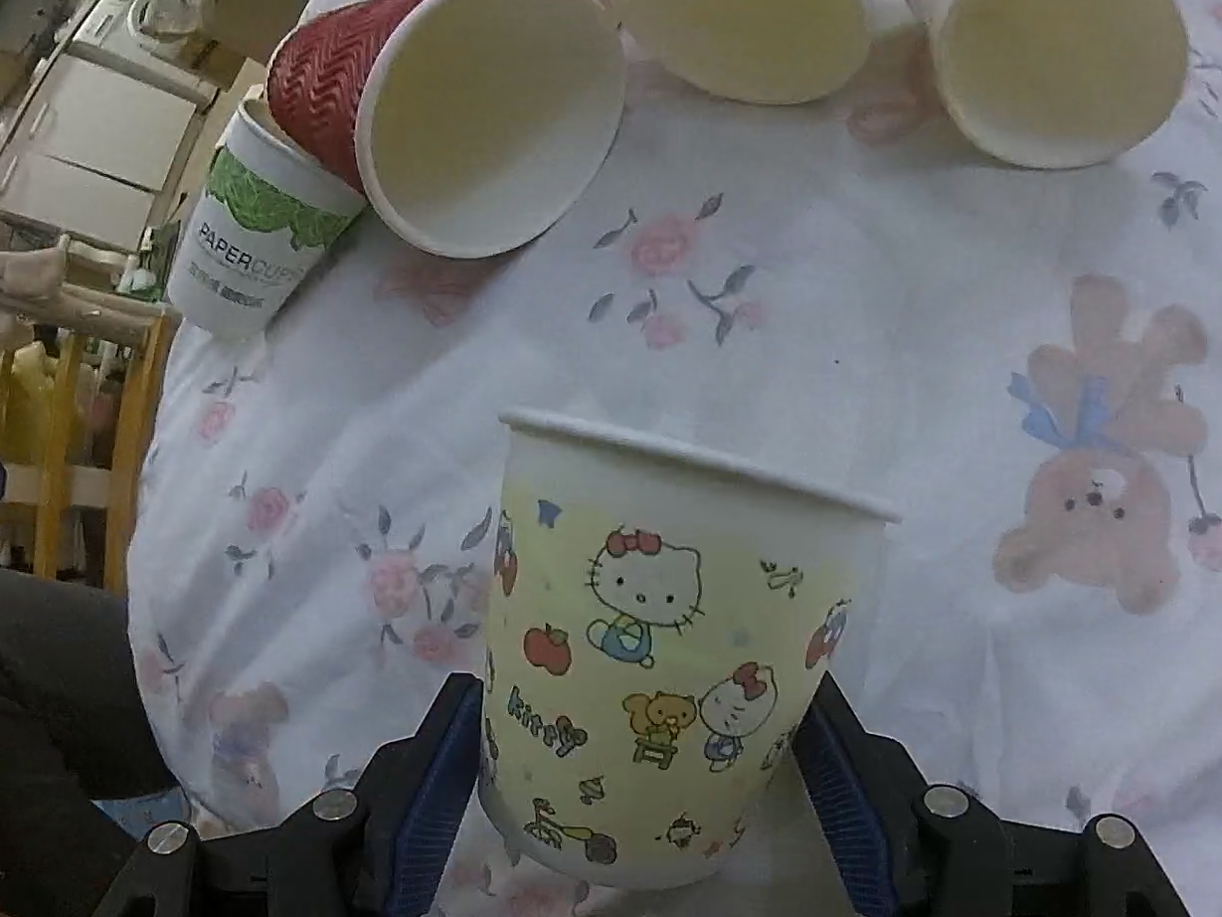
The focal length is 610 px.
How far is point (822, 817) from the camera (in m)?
0.09
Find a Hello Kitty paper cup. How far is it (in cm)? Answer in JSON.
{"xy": [672, 653], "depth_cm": 7.9}
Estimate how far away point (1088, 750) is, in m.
0.09
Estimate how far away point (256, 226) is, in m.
0.17
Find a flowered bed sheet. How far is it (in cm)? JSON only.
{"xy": [1010, 345], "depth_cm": 11.4}
